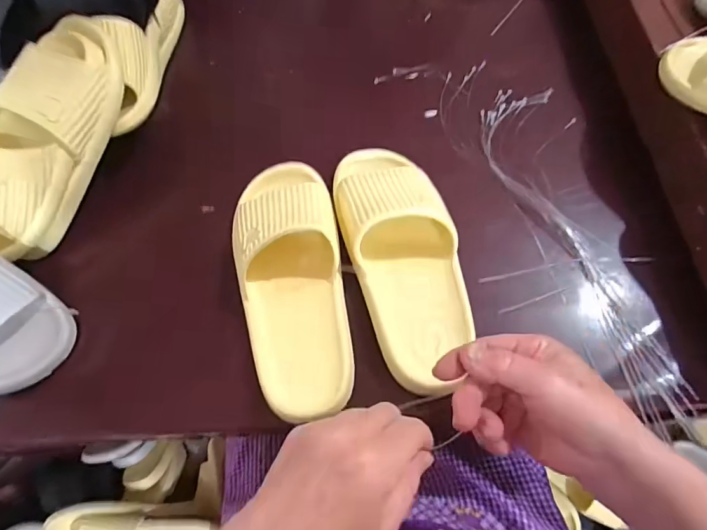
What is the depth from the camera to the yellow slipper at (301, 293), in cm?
39.1
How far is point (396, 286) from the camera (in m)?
0.37
